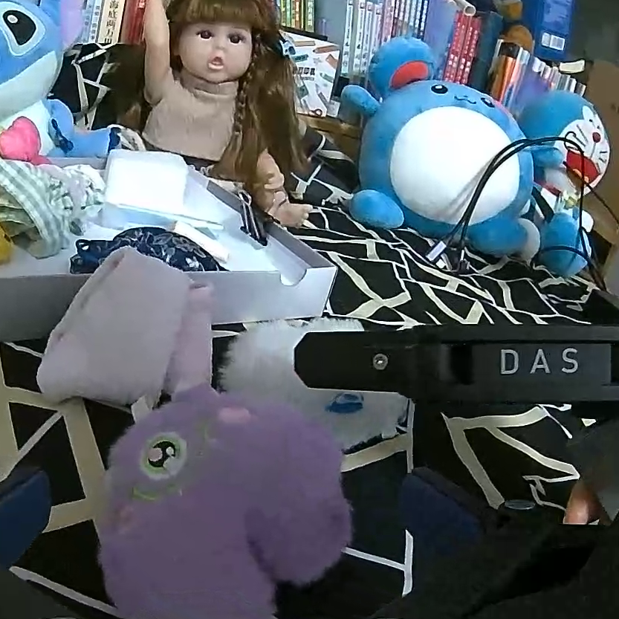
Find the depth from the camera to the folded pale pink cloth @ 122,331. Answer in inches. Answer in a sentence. Relative to the camera, the folded pale pink cloth @ 122,331 sits at a depth of 8.2 inches.
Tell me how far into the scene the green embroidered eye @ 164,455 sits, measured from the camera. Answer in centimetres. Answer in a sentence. Looking through the camera, the green embroidered eye @ 164,455 is about 15.7 centimetres away.
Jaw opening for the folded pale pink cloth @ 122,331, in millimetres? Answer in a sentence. The real width of the folded pale pink cloth @ 122,331 is roughly 64 millimetres.
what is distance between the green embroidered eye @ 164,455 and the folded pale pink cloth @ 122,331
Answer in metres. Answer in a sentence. The folded pale pink cloth @ 122,331 lies at a distance from the green embroidered eye @ 164,455 of about 0.066 metres.
